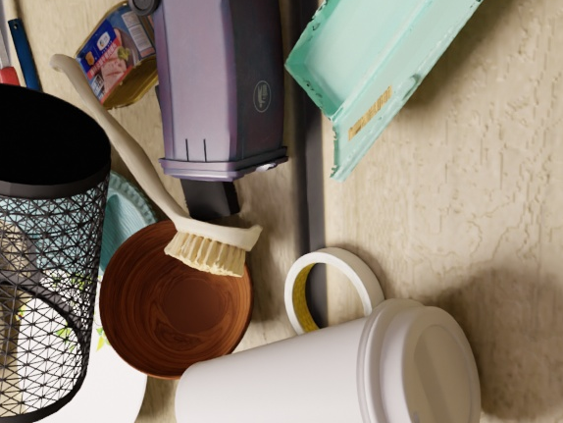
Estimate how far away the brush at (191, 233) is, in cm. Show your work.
Opposite edges: (50, 64), (254, 246)
Physical size across the line of sight ≈ 24.2 cm
Apparent size = √((254 - 50)² + (246 - 64)²) = 273 px
Focal length ≈ 900 px
Distance from the camera = focal length · physical size / apparent size = 900 · 24.2 / 273 = 79.8 cm
